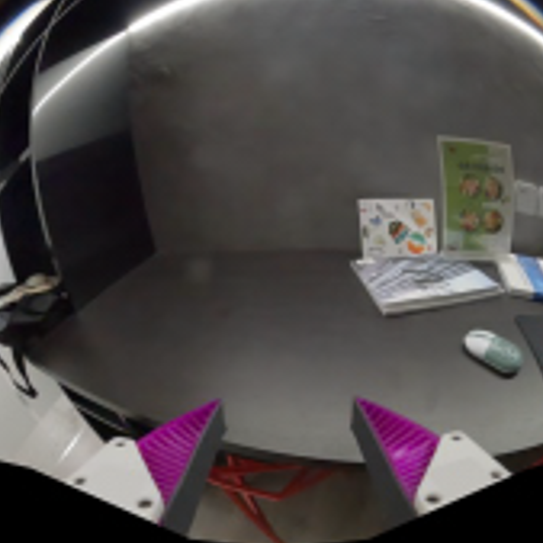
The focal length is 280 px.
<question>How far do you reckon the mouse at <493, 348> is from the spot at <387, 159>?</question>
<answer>52.4 centimetres</answer>
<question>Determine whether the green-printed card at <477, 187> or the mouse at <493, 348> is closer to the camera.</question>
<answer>the mouse</answer>
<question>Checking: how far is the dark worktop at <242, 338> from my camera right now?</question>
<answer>44.9 centimetres</answer>
